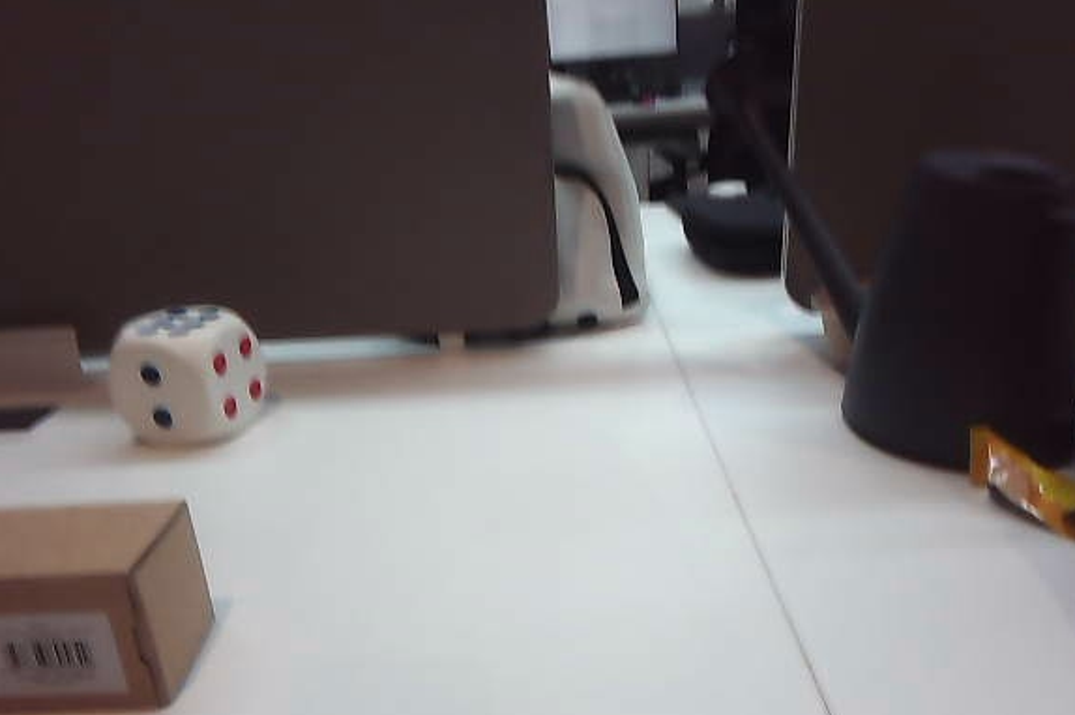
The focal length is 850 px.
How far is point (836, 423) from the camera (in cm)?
60.3
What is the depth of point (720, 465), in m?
0.554
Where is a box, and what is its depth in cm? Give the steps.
Location: (66, 607)
Endpoints: (65, 508), (74, 708)
Apparent size = sqrt((74 - 65)**2 + (708 - 508)**2) = 200 px
True size ~ 8.9 cm
Depth = focal length * true size / apparent size = 850 * 8.9 / 200 = 37.8 cm
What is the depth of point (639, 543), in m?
0.473
